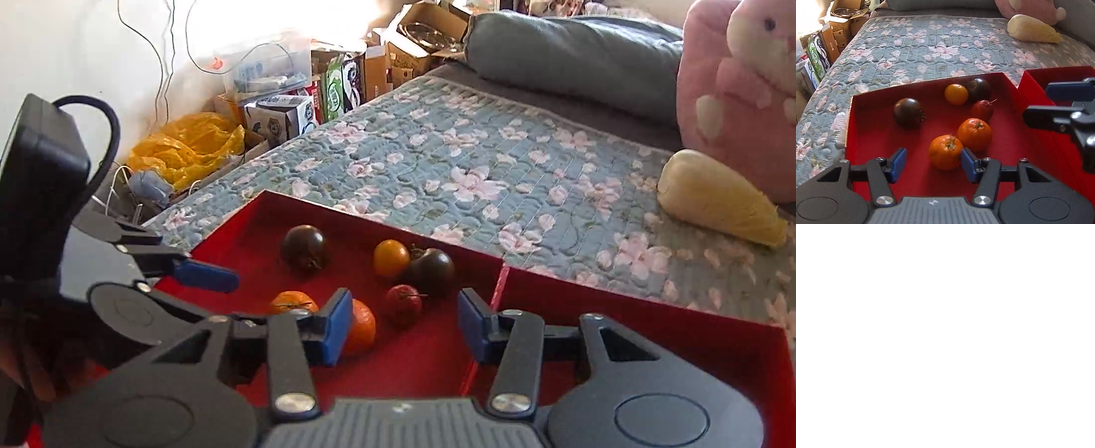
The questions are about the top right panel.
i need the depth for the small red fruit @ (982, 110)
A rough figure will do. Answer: about 21 centimeters
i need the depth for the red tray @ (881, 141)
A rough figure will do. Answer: about 20 centimeters
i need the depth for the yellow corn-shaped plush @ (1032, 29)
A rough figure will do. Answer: about 37 centimeters
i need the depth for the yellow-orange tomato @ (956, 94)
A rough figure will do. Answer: about 23 centimeters
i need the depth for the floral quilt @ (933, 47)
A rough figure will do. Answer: about 36 centimeters
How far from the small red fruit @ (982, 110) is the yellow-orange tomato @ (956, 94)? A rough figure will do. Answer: about 4 centimeters
